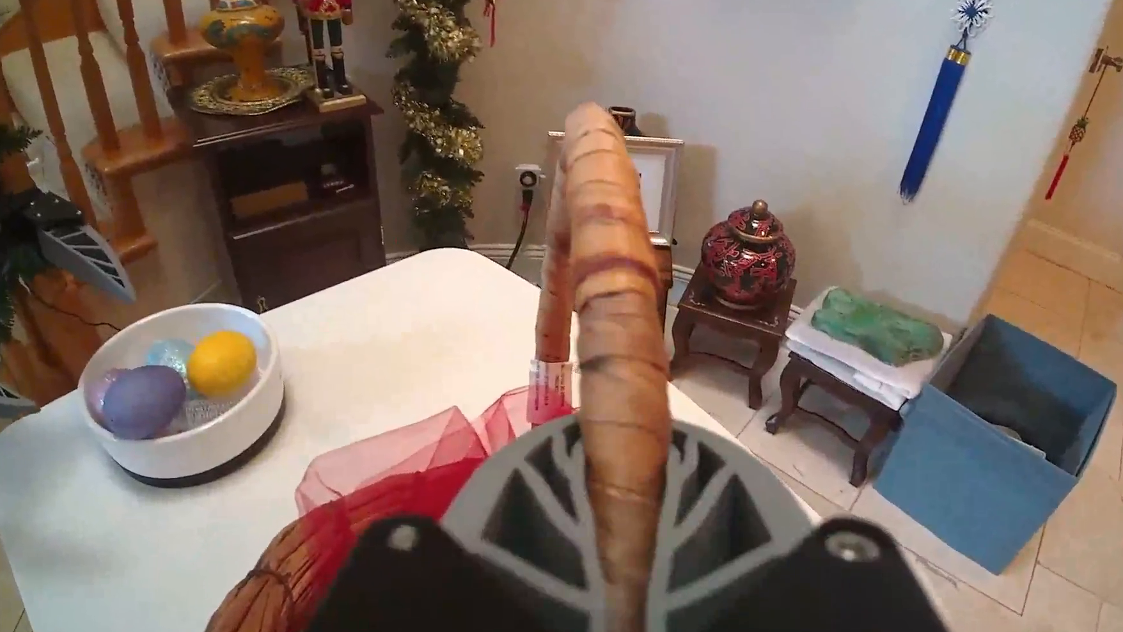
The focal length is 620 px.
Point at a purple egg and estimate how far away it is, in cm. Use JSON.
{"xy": [144, 397], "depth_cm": 33.3}
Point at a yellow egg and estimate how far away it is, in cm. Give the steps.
Location: (224, 357)
Endpoints: (187, 363), (256, 363)
Size in pixels = 256 - 187 = 69 px
Real size ≈ 4.4 cm
Distance = focal length · real size / size in pixels = 620 · 4.4 / 69 = 39.5 cm
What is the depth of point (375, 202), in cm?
125.9
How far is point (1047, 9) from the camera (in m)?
1.07
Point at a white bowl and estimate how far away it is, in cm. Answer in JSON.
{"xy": [196, 455], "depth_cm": 35.8}
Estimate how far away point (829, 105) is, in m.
1.37
